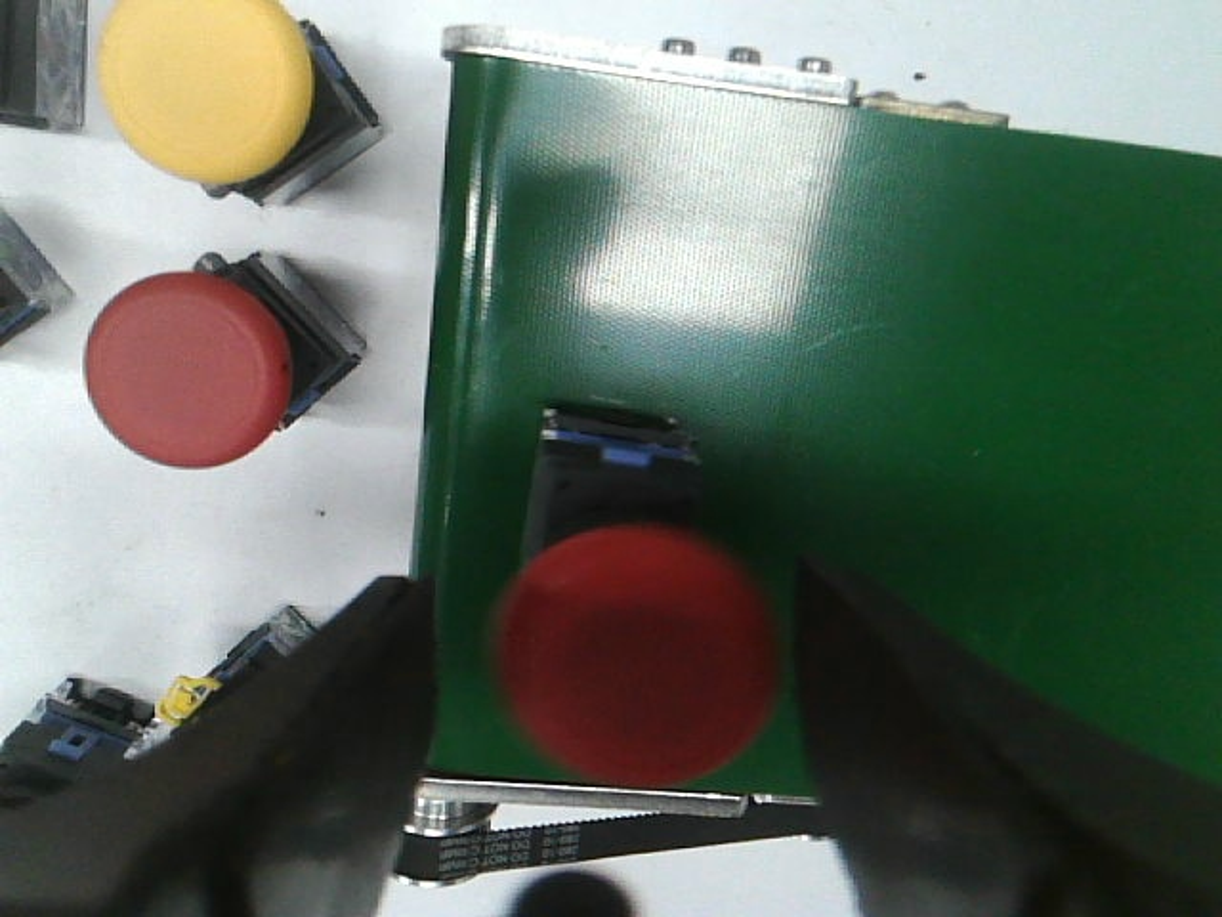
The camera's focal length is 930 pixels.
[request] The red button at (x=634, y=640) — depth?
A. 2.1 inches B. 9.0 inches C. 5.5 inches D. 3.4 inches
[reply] C
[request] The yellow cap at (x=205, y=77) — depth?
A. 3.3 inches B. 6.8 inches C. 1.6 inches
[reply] B
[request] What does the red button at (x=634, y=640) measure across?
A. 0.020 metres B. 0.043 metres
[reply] B
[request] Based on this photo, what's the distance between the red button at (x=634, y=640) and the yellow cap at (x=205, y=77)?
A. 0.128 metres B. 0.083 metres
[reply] A
